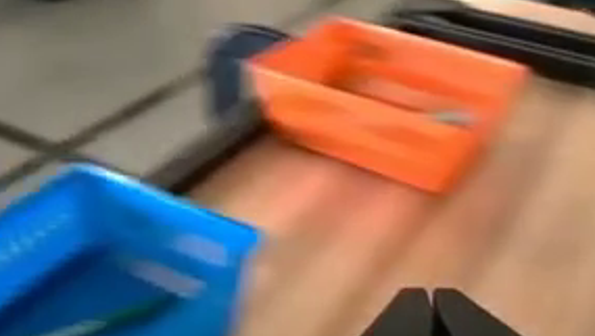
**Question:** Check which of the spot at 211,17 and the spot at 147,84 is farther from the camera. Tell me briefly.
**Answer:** The spot at 211,17 is the more distant one.

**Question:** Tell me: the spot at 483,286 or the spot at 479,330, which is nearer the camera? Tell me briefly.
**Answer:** The spot at 479,330, I think.

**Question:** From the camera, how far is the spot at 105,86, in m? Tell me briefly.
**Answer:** Approximately 2.47 metres.

